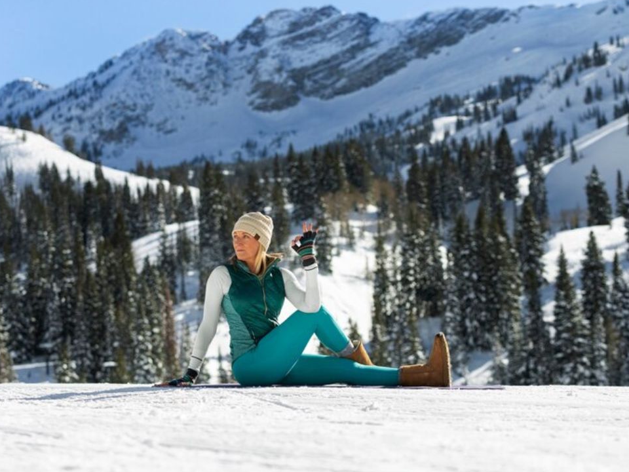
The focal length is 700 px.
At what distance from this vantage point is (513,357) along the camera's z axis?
57.5 meters

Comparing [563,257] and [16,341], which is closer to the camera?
[563,257]

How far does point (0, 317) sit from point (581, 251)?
208 feet

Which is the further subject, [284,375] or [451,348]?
[451,348]

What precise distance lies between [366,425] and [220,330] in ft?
218

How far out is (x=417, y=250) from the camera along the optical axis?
73349 millimetres

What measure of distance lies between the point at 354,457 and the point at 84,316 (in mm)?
72258

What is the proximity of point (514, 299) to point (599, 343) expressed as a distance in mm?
14722

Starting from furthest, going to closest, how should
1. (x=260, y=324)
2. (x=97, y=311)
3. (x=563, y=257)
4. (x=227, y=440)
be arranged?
(x=97, y=311) → (x=563, y=257) → (x=260, y=324) → (x=227, y=440)

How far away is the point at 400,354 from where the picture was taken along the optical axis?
59226 mm

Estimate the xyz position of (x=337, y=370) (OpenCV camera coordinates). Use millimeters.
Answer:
(226, 1342, 7033)

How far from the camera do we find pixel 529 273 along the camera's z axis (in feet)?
241

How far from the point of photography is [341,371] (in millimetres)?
7022

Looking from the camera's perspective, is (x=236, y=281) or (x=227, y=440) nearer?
(x=227, y=440)

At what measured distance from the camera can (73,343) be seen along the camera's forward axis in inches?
2841

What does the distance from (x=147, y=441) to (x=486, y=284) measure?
65.7 m

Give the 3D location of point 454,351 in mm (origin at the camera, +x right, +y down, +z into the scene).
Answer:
(12622, 10440, 63493)

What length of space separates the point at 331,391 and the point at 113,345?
215 feet

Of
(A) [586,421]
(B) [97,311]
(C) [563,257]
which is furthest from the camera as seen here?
(B) [97,311]

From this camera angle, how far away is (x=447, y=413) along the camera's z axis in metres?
4.92

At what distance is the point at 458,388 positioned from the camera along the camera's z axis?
22.2 ft

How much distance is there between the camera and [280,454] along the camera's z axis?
3390 millimetres

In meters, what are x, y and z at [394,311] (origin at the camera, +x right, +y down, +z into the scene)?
(7.60, 7.23, 67.18)
